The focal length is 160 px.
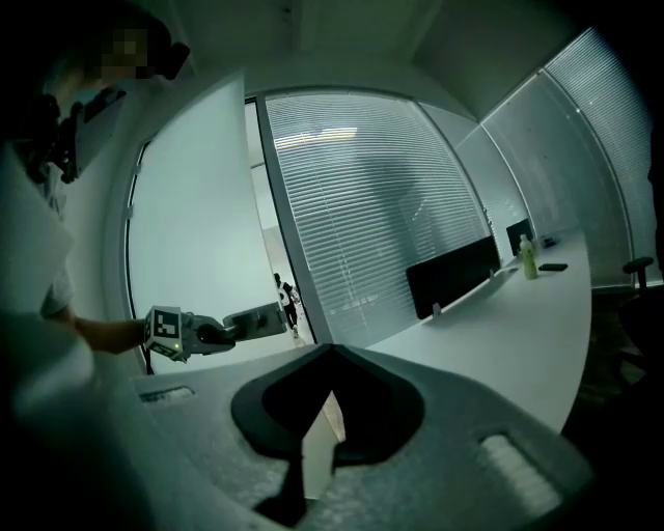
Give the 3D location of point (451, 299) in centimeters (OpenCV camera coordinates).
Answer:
(54.5, 15.9, 61.0)

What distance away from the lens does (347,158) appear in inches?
26.36

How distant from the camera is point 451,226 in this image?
722 millimetres

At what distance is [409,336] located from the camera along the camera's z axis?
526 millimetres

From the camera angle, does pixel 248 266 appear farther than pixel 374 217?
No

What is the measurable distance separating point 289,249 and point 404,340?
543 millimetres

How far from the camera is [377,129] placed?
0.73 m

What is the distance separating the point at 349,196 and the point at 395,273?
1.267 feet

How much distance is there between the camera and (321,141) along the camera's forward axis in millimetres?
661

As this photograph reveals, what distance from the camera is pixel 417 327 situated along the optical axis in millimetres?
570

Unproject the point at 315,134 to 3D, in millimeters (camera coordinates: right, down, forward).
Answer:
(-92, -675, 663)

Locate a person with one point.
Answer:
(282,296)

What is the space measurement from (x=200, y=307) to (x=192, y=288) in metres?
0.08

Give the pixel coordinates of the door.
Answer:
(197, 208)

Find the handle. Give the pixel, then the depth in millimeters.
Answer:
(260, 319), 306 millimeters

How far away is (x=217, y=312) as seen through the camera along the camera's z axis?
0.50 metres

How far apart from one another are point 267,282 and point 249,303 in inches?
4.05

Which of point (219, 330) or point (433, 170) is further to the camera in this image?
point (433, 170)

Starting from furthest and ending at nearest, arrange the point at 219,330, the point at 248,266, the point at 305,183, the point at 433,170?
the point at 433,170
the point at 305,183
the point at 248,266
the point at 219,330

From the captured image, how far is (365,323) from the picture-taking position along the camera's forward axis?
582 millimetres
